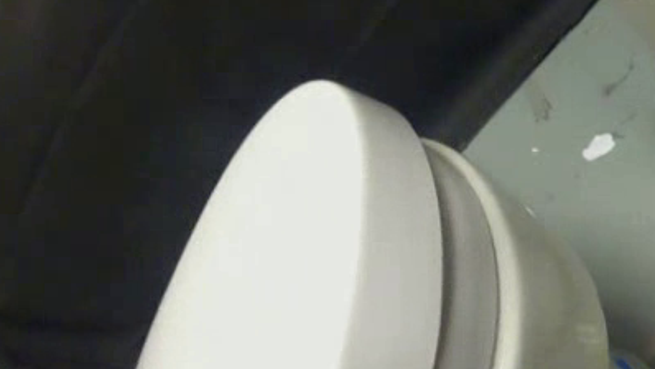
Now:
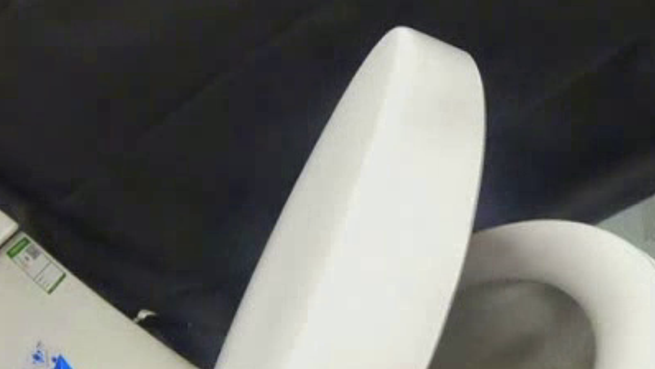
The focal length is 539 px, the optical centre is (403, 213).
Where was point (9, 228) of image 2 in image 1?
out of view
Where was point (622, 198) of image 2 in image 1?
[505, 85]
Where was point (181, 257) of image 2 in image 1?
[120, 314]
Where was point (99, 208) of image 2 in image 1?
[27, 289]
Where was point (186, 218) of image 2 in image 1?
[103, 267]
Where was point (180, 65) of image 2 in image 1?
[21, 131]
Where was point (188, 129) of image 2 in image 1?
[59, 186]
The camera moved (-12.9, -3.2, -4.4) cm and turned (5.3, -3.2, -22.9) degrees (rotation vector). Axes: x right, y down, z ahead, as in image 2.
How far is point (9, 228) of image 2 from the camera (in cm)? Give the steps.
Match in image 1: out of view, so can't triangulate
Depth ≈ 48.3 cm
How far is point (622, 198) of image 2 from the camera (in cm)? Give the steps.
Match in image 1: (505, 85)
Lens distortion: too large to triangulate
Depth ≈ 105.1 cm
